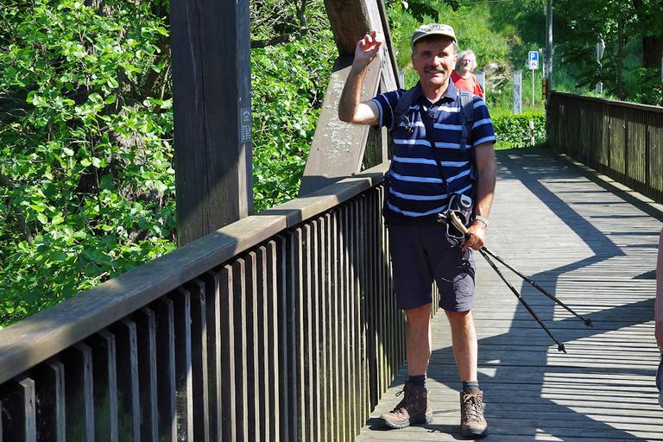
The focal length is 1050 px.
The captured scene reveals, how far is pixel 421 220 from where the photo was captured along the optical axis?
14.7 feet

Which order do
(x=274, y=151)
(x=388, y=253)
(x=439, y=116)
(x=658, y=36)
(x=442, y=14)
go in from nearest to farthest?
1. (x=439, y=116)
2. (x=388, y=253)
3. (x=274, y=151)
4. (x=658, y=36)
5. (x=442, y=14)

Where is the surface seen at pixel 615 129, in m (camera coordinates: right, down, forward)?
(4.47, -1.45, 16.62)

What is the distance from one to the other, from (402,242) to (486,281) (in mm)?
4017

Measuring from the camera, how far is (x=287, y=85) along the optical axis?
9914 millimetres

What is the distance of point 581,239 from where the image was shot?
420 inches

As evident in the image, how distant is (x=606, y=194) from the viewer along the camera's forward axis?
14812mm

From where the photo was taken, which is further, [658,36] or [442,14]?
[442,14]

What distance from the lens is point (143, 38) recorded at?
8.46 meters

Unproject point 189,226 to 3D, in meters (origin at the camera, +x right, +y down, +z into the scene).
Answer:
(-0.46, 0.02, 3.43)

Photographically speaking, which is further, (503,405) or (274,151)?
(274,151)

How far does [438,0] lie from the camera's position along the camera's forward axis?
23.9 metres

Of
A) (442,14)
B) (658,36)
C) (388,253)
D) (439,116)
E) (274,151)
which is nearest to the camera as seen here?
(439,116)

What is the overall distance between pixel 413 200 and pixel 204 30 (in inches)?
57.6

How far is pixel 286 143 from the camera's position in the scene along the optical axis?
998 centimetres

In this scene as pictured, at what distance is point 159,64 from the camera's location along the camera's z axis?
337 inches

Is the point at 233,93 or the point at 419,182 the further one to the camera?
the point at 419,182

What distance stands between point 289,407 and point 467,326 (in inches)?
53.4

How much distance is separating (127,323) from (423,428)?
2.79m

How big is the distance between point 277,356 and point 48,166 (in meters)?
5.29

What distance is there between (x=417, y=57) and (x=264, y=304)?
5.66 ft

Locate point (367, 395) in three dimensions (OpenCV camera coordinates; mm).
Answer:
(165, 804, 4852)

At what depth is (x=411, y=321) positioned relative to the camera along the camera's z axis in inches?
187
